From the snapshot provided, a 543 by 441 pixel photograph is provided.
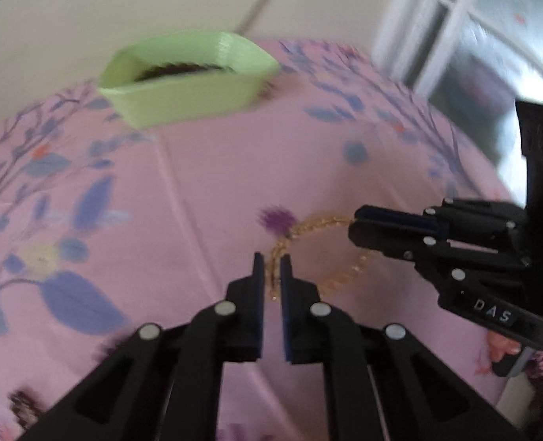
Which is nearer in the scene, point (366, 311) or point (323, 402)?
point (323, 402)

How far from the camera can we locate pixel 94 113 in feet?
0.665

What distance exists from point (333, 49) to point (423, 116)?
0.779ft

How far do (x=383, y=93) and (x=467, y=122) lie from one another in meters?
0.268

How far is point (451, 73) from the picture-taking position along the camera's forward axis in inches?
13.93

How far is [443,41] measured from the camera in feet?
1.019

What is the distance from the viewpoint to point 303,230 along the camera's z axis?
163mm

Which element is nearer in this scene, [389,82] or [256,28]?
[256,28]

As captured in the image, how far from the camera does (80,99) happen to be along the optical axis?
21.7 centimetres

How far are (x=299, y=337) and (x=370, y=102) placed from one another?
0.331 meters

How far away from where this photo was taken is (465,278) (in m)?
0.079

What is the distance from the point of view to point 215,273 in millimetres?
138

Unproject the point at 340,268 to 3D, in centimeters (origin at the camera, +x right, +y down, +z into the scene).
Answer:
(4.5, 3.2, 15.2)

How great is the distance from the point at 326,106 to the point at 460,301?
251mm

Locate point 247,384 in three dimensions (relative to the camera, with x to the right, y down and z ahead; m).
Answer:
(-0.012, 0.087, 0.107)

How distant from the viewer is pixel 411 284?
153 mm

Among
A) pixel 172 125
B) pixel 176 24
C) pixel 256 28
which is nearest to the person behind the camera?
pixel 172 125
